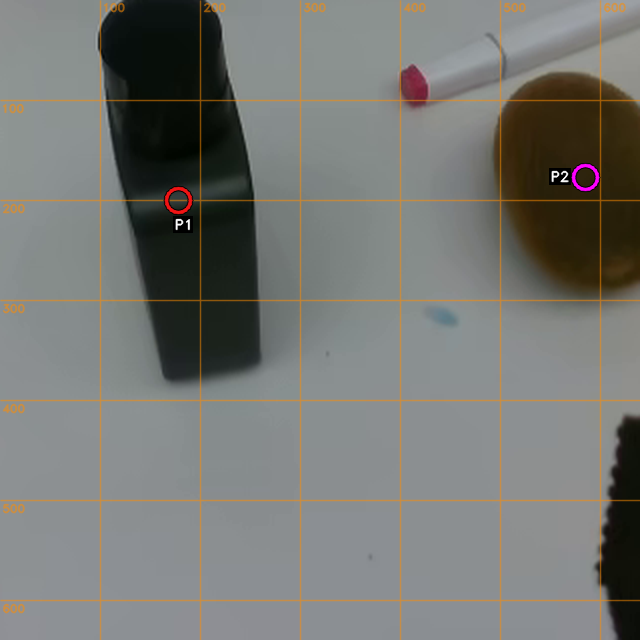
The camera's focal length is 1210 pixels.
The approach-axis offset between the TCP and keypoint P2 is 0.260 metres.
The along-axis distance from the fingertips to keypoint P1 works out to 0.189 metres.
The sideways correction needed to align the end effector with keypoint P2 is 0.128 metres to the right.
